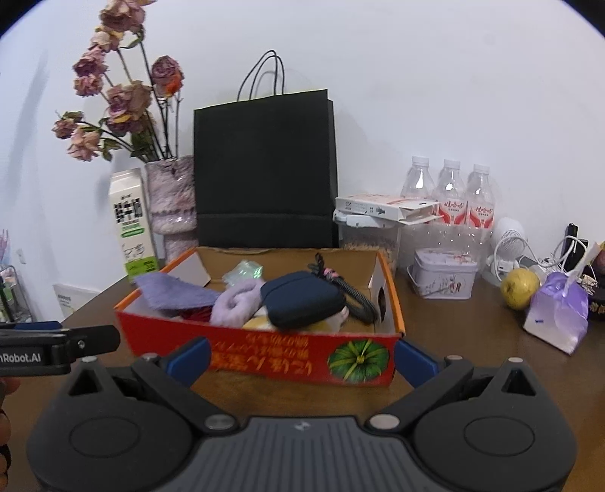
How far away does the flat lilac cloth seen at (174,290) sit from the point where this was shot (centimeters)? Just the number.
34.9

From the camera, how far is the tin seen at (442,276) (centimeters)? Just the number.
41.0

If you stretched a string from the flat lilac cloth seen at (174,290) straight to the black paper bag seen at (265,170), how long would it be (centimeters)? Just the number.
23.3

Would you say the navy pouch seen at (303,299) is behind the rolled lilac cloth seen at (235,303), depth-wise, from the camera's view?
Nope.

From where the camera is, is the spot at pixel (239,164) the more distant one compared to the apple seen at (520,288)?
Yep.

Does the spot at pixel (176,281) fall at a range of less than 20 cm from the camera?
Nope.

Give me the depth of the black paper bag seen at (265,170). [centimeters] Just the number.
43.2

